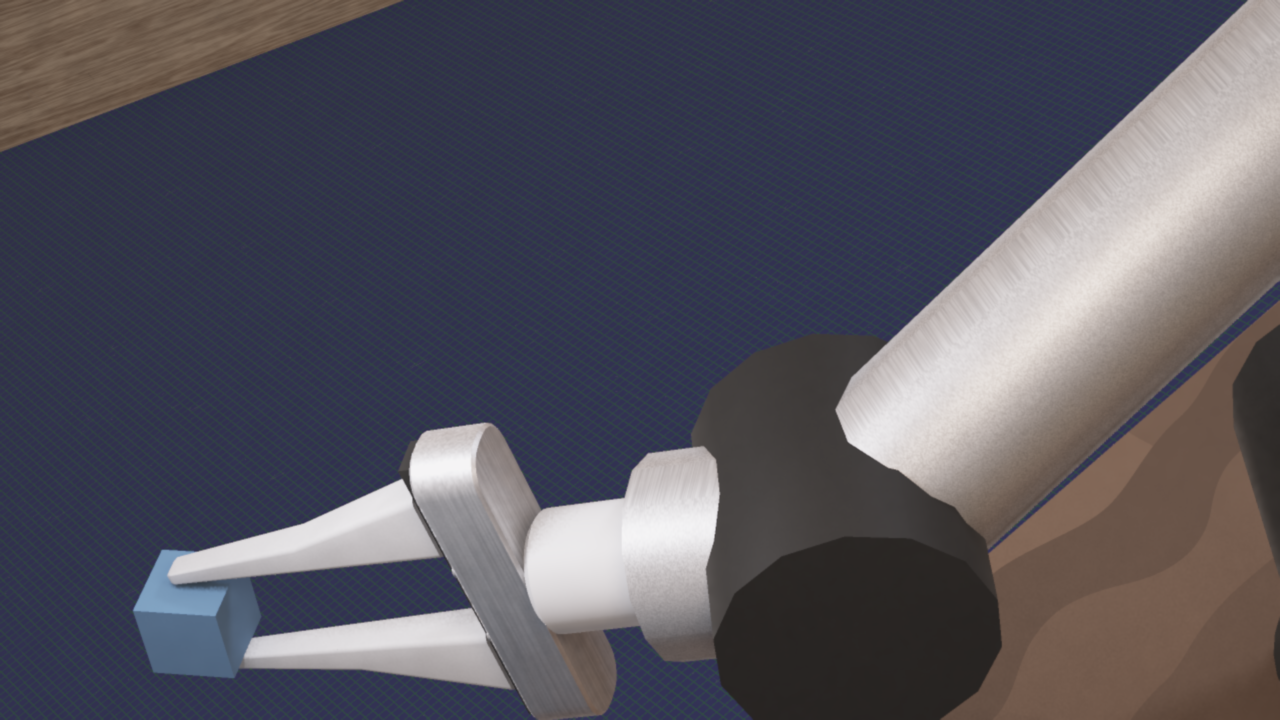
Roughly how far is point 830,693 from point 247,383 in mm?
1948

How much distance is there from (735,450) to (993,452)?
0.096 metres

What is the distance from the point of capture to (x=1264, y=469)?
50.47 inches

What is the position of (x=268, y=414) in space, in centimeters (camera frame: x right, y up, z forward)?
(-34.1, -5.0, 301.2)

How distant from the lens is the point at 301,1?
3451 millimetres

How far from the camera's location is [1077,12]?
3.002 m

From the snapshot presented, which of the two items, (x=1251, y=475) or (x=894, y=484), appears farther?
(x=1251, y=475)

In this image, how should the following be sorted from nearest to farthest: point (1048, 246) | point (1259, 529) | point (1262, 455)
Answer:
point (1048, 246) < point (1262, 455) < point (1259, 529)

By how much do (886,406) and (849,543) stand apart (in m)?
0.059

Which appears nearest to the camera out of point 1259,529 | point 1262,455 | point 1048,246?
point 1048,246

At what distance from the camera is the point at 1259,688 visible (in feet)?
4.579

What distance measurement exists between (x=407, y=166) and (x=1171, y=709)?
1.907 metres

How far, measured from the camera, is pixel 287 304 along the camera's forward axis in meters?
3.129

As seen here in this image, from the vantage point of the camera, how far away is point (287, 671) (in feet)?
8.984

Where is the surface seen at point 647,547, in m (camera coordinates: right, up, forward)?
(0.003, -0.067, 1.179)

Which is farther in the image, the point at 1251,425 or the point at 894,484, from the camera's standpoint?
the point at 1251,425

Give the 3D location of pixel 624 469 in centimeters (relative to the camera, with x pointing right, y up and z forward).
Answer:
(-1.3, -9.2, 276.7)

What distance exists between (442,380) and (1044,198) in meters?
1.822

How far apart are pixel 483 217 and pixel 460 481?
6.330 ft

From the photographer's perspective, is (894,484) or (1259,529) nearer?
(894,484)

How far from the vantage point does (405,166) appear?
322.7 centimetres

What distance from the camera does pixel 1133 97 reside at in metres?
2.880

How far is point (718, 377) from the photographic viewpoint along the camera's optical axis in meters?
2.810
